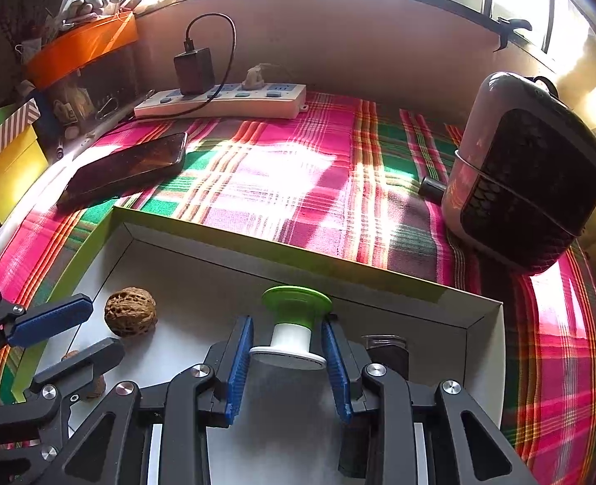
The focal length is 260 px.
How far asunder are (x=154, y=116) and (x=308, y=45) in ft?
0.878

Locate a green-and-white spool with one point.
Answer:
(293, 328)

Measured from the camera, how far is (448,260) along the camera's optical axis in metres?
0.156

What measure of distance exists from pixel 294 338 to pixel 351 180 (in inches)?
5.85

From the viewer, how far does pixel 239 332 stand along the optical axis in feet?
0.326

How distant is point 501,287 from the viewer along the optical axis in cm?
14.5

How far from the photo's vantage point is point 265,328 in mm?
126

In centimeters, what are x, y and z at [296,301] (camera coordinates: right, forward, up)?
(-0.1, 11.0, -2.6)

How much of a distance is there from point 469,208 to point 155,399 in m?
0.194

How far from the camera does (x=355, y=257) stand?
0.516ft

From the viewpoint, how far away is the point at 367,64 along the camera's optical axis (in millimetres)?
330

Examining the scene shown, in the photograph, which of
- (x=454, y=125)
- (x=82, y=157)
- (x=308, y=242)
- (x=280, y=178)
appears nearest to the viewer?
(x=308, y=242)

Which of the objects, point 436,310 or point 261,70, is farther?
point 261,70

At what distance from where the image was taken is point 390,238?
0.168 metres

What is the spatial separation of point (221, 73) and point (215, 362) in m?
0.477

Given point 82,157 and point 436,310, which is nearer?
point 436,310

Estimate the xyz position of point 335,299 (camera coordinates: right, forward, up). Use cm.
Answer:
(2.1, 13.6, -3.1)

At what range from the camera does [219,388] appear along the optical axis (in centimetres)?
6.9
